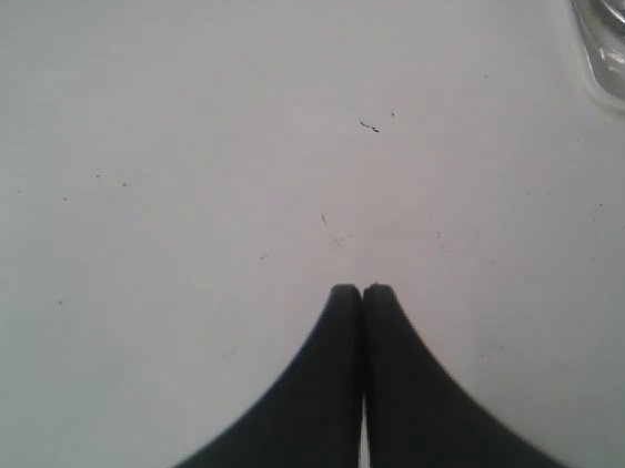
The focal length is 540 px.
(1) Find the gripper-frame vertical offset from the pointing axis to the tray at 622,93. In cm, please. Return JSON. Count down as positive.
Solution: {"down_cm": -0.8}
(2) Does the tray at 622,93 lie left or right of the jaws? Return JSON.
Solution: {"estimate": "right"}
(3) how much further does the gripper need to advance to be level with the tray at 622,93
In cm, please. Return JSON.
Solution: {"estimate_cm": 20.8}
